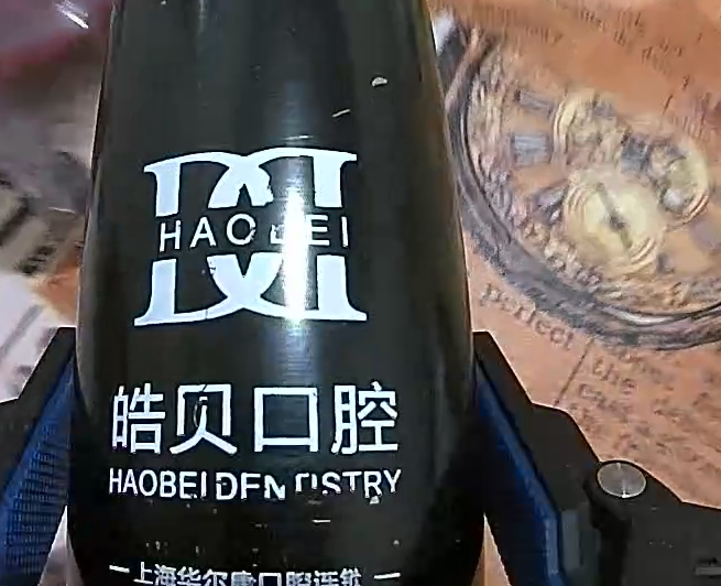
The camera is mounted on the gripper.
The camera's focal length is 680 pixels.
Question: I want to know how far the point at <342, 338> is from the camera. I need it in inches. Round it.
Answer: About 3 inches.

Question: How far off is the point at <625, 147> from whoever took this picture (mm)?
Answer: About 241 millimetres.

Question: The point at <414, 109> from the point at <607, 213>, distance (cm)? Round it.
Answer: About 15 centimetres.

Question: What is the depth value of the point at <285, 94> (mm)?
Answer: About 92 millimetres.

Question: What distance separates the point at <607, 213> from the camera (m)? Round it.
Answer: About 0.23 metres.

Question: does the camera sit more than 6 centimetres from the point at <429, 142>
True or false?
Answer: True.

